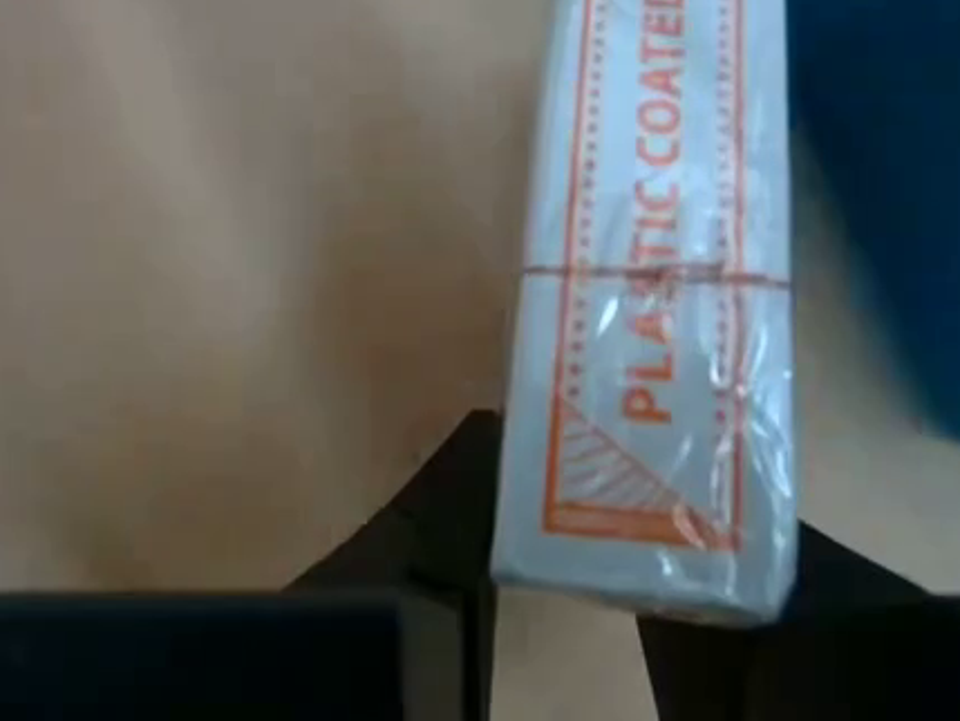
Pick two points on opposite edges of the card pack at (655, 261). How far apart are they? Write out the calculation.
Physical size ≈ 2.3 cm
Endpoints: (527, 251), (790, 273)
Size in pixels = √((790 − 527)² + (273 − 251)²) = 264 px
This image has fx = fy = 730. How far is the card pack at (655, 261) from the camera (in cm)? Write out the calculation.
Distance = focal length × physical size / size in pixels = 730 × 2.3 / 264 = 6.4 cm
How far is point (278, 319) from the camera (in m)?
0.116
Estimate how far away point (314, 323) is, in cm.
11.8
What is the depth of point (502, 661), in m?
0.120
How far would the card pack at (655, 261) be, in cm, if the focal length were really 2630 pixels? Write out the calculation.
Distance = focal length × physical size / size in pixels = 2630 × 2.3 / 264 = 22.9 cm
